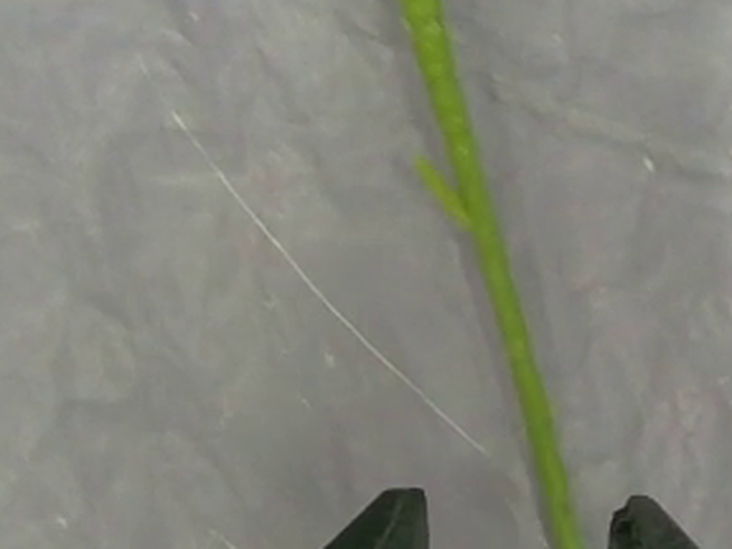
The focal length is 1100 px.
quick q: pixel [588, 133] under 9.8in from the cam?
Yes
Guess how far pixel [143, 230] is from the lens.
8.1in
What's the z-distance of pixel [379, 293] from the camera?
7.8in
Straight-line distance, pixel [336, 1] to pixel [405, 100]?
0.9in
